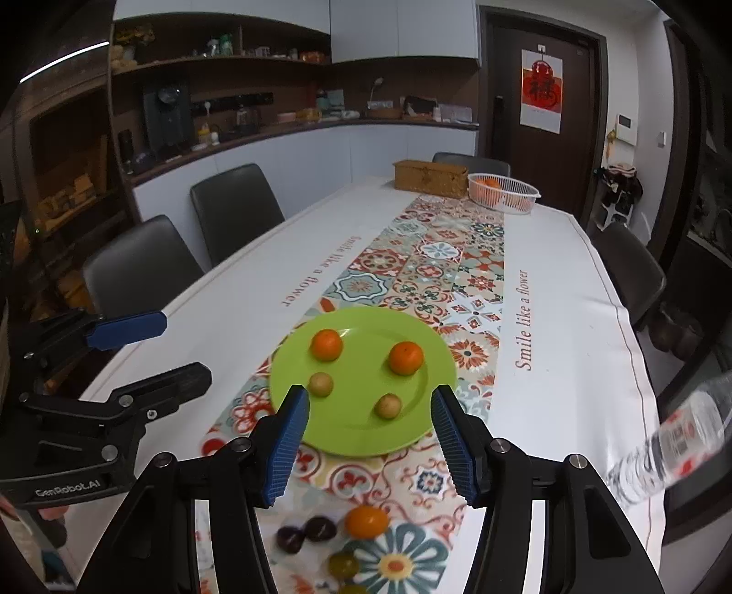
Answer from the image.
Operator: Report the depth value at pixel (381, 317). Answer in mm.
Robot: 392
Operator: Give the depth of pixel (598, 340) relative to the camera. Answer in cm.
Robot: 35.8
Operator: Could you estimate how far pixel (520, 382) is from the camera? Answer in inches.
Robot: 12.5
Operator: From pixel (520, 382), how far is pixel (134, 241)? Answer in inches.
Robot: 40.2
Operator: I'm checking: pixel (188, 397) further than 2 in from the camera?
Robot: yes
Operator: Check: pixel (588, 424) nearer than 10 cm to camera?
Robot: no
